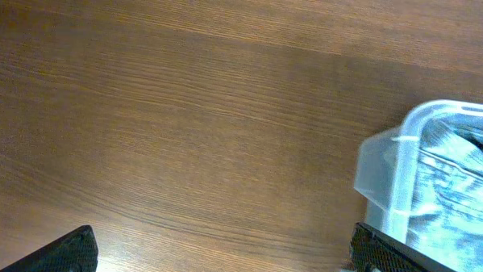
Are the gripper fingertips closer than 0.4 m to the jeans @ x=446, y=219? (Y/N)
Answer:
Y
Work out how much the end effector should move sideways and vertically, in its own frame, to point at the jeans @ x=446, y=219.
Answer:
right by 0.185 m, then down by 0.077 m
